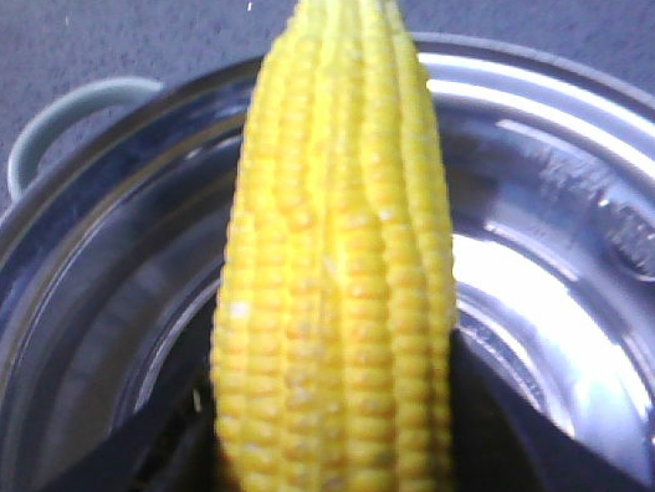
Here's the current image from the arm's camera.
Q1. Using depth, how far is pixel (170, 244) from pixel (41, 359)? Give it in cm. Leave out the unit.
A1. 5.2

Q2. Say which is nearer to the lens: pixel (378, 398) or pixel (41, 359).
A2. pixel (378, 398)

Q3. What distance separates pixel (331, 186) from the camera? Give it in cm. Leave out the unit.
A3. 10.4

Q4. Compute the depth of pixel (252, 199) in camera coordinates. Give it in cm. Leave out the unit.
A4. 10.8

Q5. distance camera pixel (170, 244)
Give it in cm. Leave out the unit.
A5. 20.5

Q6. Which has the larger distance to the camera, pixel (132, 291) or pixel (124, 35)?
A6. pixel (124, 35)

